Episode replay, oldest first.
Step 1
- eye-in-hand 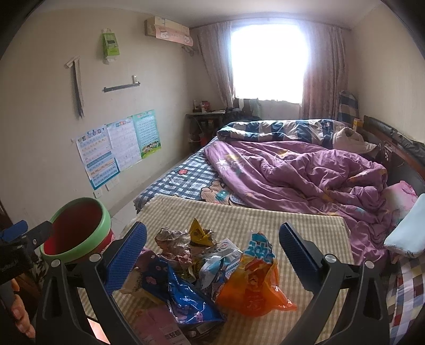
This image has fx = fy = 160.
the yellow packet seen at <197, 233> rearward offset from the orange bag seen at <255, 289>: 86 mm
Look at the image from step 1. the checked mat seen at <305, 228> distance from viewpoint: 316 mm
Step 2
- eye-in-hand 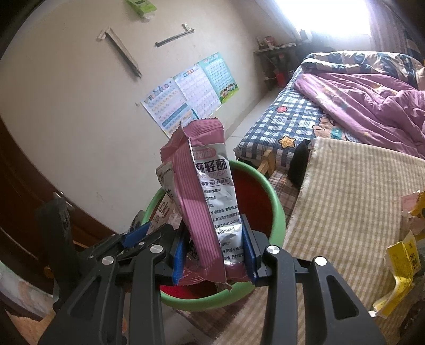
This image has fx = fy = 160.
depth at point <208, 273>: 86 mm
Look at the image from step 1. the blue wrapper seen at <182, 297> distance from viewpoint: 150 mm
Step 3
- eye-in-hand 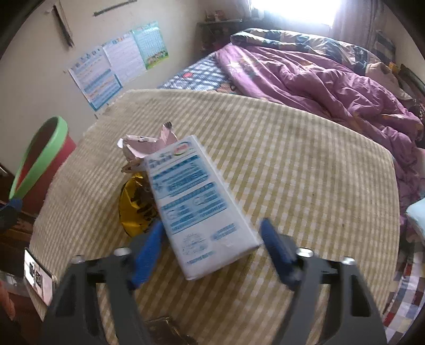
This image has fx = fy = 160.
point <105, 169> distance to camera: 185 mm
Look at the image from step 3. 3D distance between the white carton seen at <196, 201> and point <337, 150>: 171 mm
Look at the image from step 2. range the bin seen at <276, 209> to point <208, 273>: 121 mm
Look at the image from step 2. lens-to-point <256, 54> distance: 1953 mm
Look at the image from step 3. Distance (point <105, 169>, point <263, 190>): 196 mm
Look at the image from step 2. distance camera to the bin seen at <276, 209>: 178 mm
